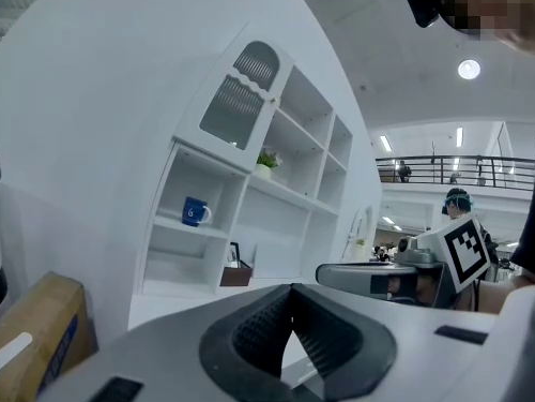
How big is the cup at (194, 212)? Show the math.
Real size ≈ 9.1 cm
Opposite edges: (183, 210), (210, 215)
Size in pixels = √((210 - 183)² + (215 - 210)²) = 27 px
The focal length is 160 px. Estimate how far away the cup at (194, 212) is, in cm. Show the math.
Depth = focal length × real size / size in pixels = 160 × 9.1 / 27 = 53.9 cm
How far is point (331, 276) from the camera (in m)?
0.16
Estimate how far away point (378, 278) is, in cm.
13.9
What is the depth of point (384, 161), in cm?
473.5
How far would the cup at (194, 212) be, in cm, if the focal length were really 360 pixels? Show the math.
Depth = focal length × real size / size in pixels = 360 × 9.1 / 27 = 121.3 cm
